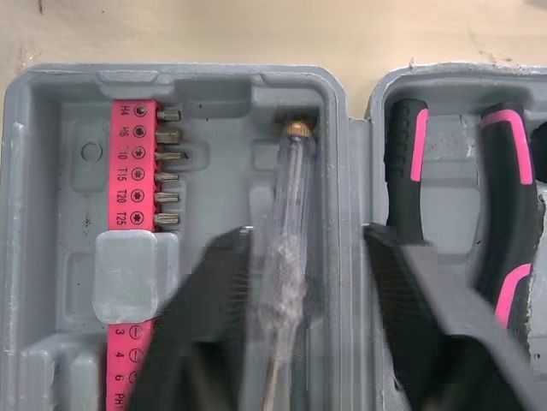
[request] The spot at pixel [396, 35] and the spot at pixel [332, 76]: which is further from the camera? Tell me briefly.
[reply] That's the spot at pixel [396, 35].
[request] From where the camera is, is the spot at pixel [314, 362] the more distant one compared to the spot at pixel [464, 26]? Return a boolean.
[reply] false
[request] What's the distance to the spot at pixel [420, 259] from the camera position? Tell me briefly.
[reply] 2.9 inches from the camera.
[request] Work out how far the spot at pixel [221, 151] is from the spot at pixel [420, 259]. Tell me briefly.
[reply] Around 3.4 inches.
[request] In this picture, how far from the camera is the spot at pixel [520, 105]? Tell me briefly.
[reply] Maybe 5.0 inches.
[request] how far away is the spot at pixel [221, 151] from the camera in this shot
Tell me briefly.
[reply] About 5.2 inches.
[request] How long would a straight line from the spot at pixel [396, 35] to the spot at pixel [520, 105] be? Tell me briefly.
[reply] ~2.3 inches
